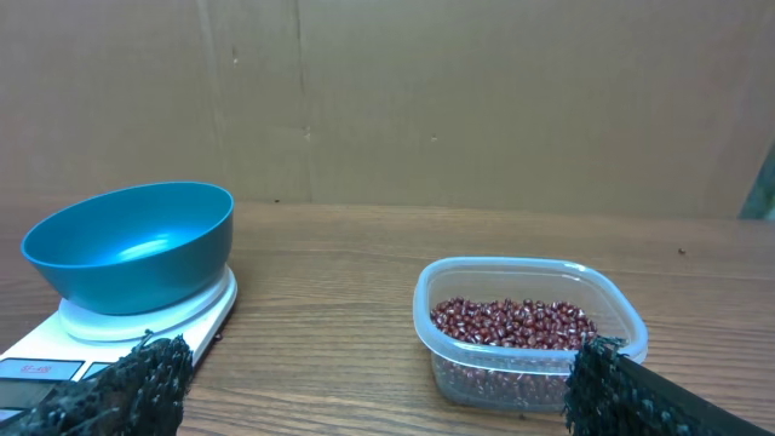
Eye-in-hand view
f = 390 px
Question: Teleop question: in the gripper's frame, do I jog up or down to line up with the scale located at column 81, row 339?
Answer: Down

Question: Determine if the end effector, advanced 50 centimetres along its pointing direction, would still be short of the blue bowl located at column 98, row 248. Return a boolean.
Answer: False

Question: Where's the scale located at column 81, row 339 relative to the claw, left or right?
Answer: Left

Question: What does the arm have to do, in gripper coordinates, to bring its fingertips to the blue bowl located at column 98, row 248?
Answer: 28.9 centimetres to the left; 12.2 centimetres down; 26.9 centimetres forward

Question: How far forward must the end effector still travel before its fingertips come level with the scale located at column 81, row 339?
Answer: 17.6 centimetres

